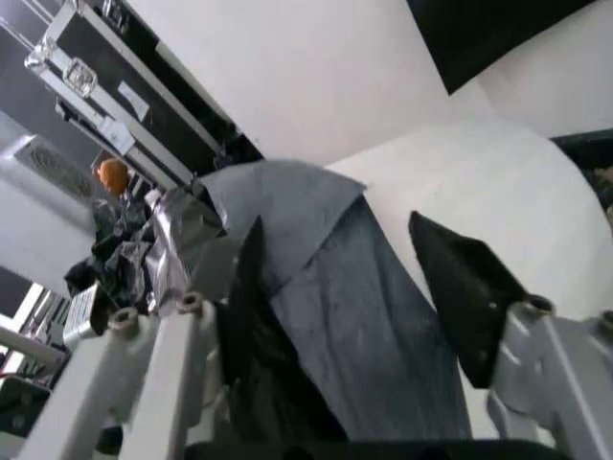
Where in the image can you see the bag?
[326,287]

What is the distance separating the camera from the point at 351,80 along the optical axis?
1.879 feet

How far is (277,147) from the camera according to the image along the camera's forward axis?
2.883 ft

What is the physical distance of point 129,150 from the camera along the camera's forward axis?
1.213 meters

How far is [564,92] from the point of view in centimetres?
40.5

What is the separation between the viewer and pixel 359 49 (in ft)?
1.691

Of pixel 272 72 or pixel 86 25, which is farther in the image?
pixel 86 25

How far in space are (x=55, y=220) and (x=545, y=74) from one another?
1.915m

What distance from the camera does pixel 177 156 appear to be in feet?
4.159

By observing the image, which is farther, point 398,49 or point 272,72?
point 272,72

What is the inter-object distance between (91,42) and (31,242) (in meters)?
0.902

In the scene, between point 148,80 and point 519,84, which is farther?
point 148,80

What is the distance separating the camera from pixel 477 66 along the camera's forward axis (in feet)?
1.280

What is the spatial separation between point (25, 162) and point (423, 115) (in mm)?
1907

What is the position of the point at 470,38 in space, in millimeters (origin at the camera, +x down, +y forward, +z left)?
(-176, 374, -206)

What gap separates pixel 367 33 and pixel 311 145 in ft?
1.059

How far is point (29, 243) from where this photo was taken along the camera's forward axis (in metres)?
1.521

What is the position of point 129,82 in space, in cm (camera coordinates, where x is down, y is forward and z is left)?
(-42.1, 116.7, 64.9)
